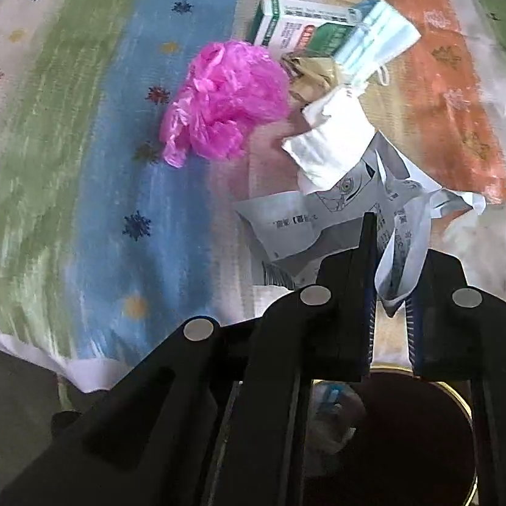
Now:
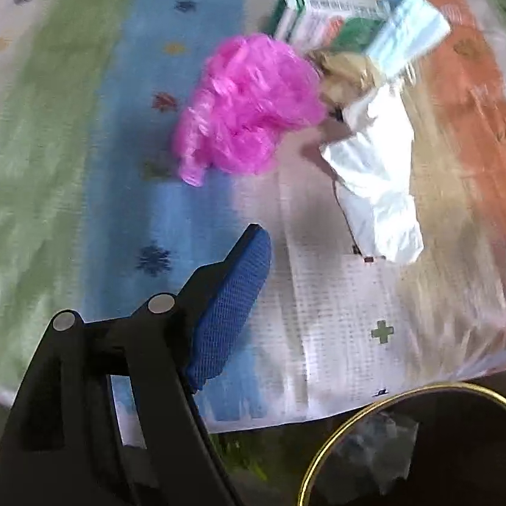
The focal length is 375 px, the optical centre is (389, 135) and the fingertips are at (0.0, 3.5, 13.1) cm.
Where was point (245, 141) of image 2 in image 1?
[217, 131]
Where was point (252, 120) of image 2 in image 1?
[226, 114]
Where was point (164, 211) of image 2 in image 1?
[150, 188]
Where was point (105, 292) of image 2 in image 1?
[96, 252]
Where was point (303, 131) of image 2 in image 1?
[273, 125]
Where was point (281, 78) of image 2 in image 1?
[253, 79]
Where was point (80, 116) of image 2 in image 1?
[84, 104]
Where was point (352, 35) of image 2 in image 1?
[325, 41]
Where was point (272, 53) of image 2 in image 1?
[247, 56]
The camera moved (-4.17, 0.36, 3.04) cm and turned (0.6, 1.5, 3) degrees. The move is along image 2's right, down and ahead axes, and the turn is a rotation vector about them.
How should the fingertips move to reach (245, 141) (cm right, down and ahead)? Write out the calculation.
Same point in image 1: (217, 131)
Lens distortion: too large to triangulate
Estimated depth ≈ 21.9 cm
Right of the camera ≈ -8.9 cm
Down from the camera ≈ 0.3 cm
From the fingertips = (right, down, depth) − fingertips = (-8.9, 0.3, 21.9) − (0.0, 3.5, 13.1) = (-8.9, -3.2, 8.8) cm
Between the fingers? no
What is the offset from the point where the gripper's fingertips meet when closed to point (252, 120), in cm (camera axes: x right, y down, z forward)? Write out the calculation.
Same point in image 1: (226, 114)
Lens distortion: too large to triangulate
Estimated depth ≈ 22.4 cm
Right of the camera ≈ -8.6 cm
Down from the camera ≈ -1.0 cm
From the fingertips = (right, down, depth) − fingertips = (-8.6, -1.0, 22.4) − (0.0, 3.5, 13.1) = (-8.6, -4.5, 9.3) cm
Between the fingers? no
